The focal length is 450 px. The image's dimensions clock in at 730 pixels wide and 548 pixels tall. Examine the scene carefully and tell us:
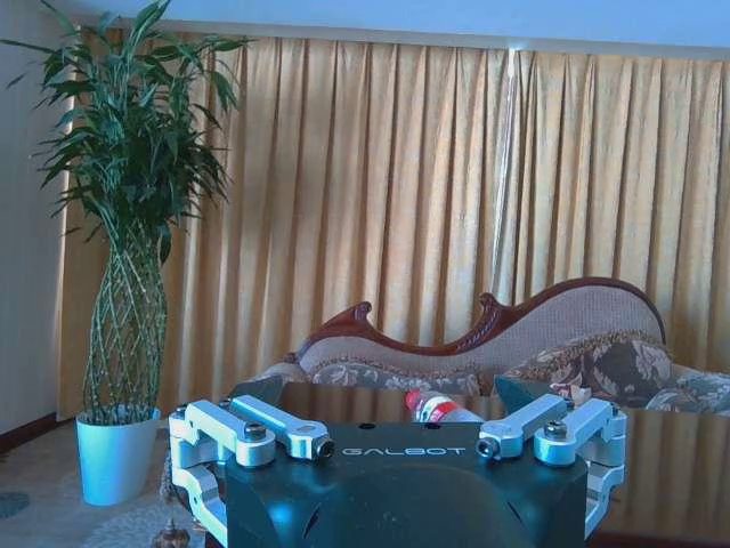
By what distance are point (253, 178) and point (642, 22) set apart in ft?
6.931

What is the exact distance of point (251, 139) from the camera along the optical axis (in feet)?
8.538

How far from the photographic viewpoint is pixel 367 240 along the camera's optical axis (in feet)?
8.536

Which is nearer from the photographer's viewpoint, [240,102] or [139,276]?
[139,276]

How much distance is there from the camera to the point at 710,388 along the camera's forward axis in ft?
5.264

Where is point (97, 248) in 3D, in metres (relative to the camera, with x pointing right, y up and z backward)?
(-1.574, 0.187, -2.607)

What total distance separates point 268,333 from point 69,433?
1.241 meters

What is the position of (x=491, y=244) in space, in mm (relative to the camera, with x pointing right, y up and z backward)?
(708, 202, -2561)

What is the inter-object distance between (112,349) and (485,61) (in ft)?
7.963

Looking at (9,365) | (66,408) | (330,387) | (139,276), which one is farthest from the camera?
(66,408)

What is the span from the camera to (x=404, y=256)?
2569mm

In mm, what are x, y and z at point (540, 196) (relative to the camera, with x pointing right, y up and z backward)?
(999, 480, -2581)

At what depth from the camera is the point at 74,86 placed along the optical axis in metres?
1.799

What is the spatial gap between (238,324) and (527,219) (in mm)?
1779

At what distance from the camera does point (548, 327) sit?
1.982 metres

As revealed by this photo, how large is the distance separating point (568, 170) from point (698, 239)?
0.844m

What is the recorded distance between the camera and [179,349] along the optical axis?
261.9 centimetres

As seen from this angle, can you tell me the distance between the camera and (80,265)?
260.6cm

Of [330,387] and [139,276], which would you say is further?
[139,276]

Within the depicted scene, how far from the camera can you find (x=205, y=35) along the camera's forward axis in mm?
2572

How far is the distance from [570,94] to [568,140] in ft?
0.889

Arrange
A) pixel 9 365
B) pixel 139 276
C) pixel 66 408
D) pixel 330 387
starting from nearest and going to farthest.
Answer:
pixel 330 387 → pixel 139 276 → pixel 9 365 → pixel 66 408

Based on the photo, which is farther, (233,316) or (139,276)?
(233,316)
